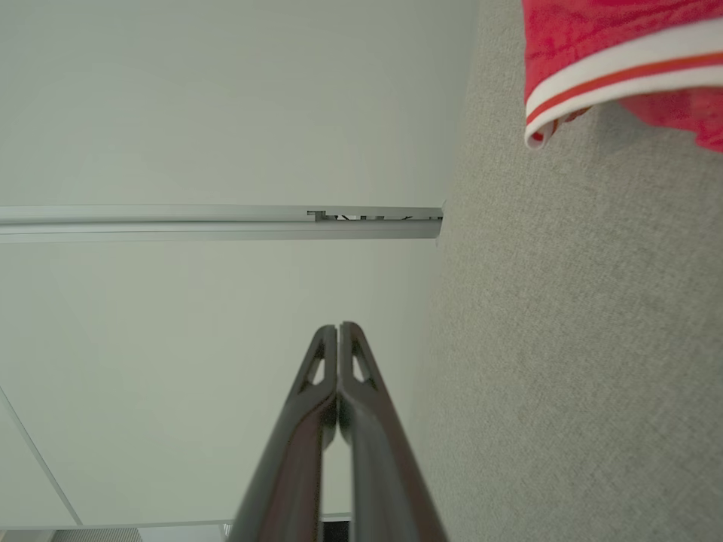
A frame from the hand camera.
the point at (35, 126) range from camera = 503 mm
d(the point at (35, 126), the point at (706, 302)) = 748 mm
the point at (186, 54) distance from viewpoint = 505 mm
